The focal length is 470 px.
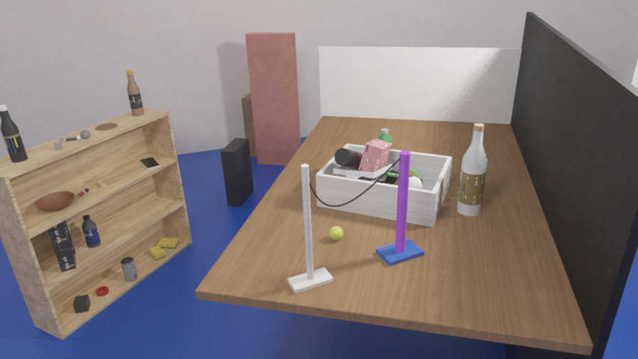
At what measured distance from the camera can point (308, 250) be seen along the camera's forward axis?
119.2 cm

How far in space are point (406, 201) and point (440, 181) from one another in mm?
283

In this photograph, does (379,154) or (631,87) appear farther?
(379,154)

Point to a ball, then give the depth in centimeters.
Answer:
(336, 233), 140.0 centimeters

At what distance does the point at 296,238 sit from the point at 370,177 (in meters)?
0.331

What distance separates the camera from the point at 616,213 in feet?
3.120

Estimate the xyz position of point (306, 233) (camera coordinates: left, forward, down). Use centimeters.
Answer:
(3.1, 117.1, 13.5)

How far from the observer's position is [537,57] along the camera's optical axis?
1808 mm

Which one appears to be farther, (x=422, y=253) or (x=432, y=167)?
(x=432, y=167)

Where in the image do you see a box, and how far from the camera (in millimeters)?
(374, 156), 1570 millimeters

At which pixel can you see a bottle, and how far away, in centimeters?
(473, 175), 146.7 centimeters

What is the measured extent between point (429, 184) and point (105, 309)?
1.705 metres

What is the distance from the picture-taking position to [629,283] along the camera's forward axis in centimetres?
236.8

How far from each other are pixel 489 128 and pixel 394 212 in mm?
1014

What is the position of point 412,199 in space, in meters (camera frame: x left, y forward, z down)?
(-0.293, 1.464, 0.064)

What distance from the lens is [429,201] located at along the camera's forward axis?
56.84 inches

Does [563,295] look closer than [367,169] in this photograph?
Yes

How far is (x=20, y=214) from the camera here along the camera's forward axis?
1.865 m

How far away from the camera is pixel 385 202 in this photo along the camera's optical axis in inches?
59.36

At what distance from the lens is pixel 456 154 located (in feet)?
6.517
